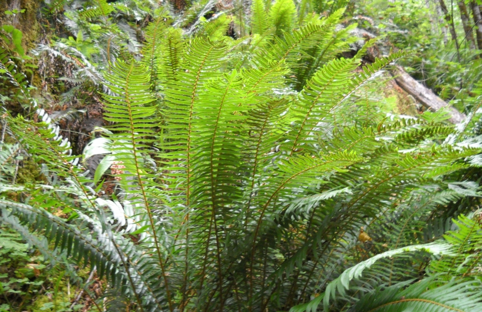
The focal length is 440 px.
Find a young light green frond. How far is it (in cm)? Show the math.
Pixel: (189, 97)
Edges: (176, 182), (204, 39)
Span in the image = √((204 − 176)² + (182 − 39)²) = 146 px
Physical span ≈ 48.6 cm
Depth = focal length × physical span / span in the image = 440 × 48.6 / 146 = 146.5 cm
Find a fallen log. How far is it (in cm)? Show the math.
Pixel: (408, 81)
Edges: (351, 33), (459, 122)
Span in the image = √((459 − 351)² + (122 − 33)²) = 140 px
Physical span ≈ 149.8 cm
Depth = focal length × physical span / span in the image = 440 × 149.8 / 140 = 470.8 cm
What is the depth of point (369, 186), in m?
1.541
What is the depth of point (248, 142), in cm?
155.6
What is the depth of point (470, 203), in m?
1.804
